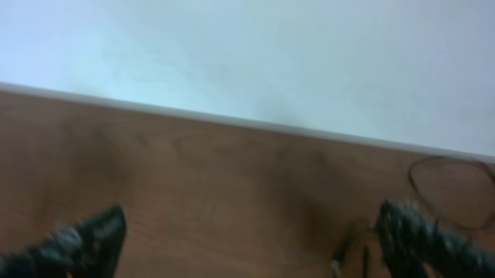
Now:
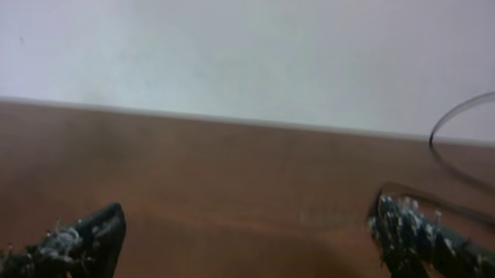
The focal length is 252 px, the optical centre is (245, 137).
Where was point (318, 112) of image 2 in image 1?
[310, 118]
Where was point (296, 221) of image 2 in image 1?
[275, 259]
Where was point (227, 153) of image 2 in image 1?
[220, 172]
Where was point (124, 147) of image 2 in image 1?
[125, 164]
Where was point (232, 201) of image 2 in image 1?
[224, 236]
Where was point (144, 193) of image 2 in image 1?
[150, 227]
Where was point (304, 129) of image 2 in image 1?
[295, 134]
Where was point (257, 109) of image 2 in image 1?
[250, 111]
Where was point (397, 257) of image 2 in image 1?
on the gripper
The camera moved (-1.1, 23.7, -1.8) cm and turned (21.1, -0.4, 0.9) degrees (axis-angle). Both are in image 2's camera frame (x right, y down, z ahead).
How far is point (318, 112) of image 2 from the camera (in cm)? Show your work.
Same point in image 1: (310, 118)
Lens distortion: small
With the camera's turn undone = (310, 118) rotated by (-21.1, 0.4, -0.9) degrees = (315, 212)
Parallax in y = 212 - 112 = 100 px
Pixels from centre = 212 - 137 = 75 px
Depth = (focal length × move down - pixels from centre × move ahead) / parallax = (252 × 23.7 - 75 × (-1.8)) / 100 = (5972.4 - (-135)) / 100 = 6107.4 / 100 = 61.1 cm
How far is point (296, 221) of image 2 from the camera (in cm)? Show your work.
Same point in image 1: (275, 259)
Lens distortion: small
With the camera's turn undone = (275, 259) rotated by (-21.1, 0.4, -0.9) degrees = (290, 406)
Parallax in y = 406 - 221 = 185 px
Pixels from centre = 406 - 137 = 269 px
Depth = (focal length × move down - pixels from centre × move ahead) / parallax = (252 × 23.7 - 269 × (-1.8)) / 185 = (5972.4 - (-484.2)) / 185 = 6456.6 / 185 = 34.9 cm
